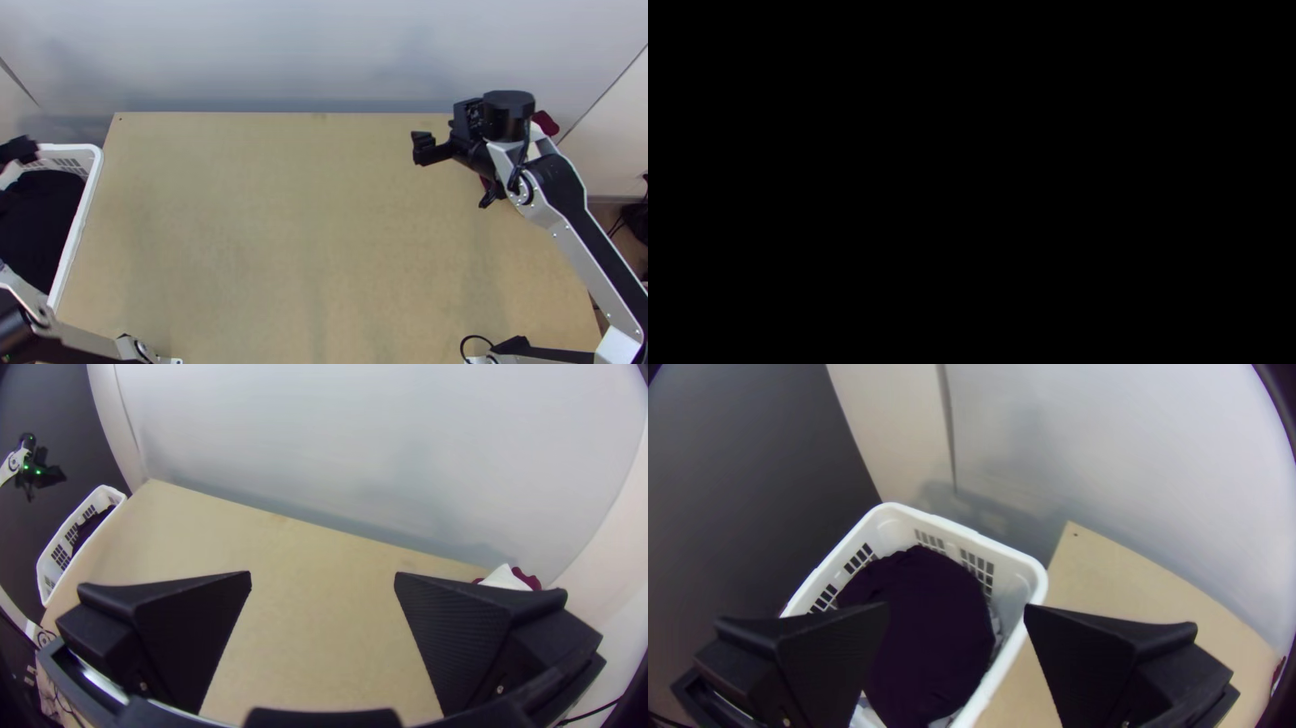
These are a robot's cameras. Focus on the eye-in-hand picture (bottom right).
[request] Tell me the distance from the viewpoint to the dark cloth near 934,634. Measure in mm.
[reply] 392 mm
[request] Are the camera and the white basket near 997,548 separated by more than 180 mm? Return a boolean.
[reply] True
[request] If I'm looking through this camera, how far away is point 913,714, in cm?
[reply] 31 cm
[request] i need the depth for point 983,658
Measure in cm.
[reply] 36 cm
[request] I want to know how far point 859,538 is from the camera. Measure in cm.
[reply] 50 cm
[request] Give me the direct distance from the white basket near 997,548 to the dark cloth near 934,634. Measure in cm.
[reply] 19 cm
